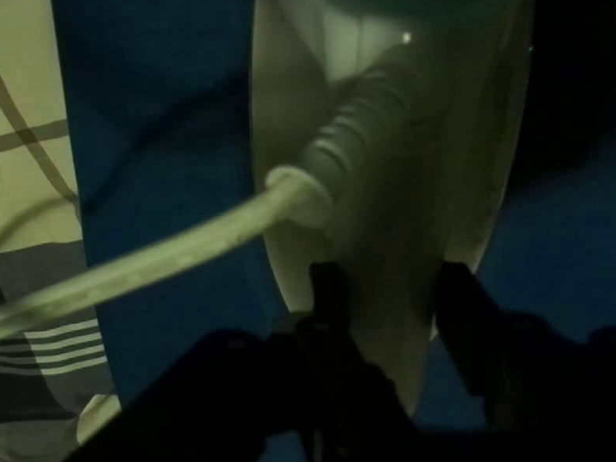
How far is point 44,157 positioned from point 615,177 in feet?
0.961

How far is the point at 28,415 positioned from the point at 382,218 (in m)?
0.396

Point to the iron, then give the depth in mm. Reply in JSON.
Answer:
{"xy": [390, 238], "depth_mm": 155}

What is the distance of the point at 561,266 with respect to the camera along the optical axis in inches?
11.91

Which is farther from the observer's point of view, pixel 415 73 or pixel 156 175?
pixel 156 175

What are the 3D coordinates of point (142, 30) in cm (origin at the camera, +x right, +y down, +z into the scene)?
(-7.7, -9.3, 26.2)

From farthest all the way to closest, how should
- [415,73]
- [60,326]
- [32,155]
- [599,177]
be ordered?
1. [60,326]
2. [32,155]
3. [599,177]
4. [415,73]

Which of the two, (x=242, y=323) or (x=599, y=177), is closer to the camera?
(x=599, y=177)

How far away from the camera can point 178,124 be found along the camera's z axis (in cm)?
28.5

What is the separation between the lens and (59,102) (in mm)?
291

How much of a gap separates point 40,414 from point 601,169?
16.24 inches

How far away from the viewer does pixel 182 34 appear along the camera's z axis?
0.855 ft

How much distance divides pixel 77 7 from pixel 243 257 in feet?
0.490

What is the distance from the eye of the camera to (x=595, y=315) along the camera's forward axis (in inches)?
12.47

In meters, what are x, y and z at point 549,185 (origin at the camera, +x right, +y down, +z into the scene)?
(0.116, -0.022, 0.280)

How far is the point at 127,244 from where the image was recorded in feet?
1.081

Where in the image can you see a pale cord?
[120,281]

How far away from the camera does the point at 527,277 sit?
0.308 metres

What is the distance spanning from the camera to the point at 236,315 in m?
0.343
